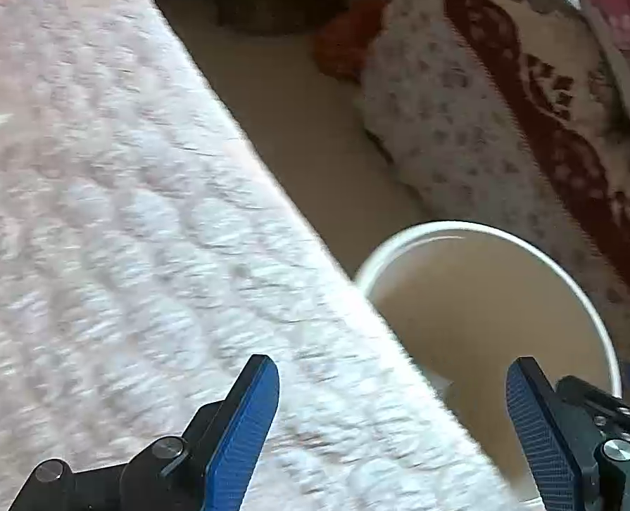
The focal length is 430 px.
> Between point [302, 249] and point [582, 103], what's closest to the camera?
Point [302, 249].
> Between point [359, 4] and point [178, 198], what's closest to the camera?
Point [178, 198].
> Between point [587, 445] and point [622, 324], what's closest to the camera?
Point [587, 445].
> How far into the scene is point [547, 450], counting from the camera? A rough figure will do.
7 cm.
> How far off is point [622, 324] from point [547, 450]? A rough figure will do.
63 cm.
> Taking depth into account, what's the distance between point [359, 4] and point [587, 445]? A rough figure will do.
138 cm.
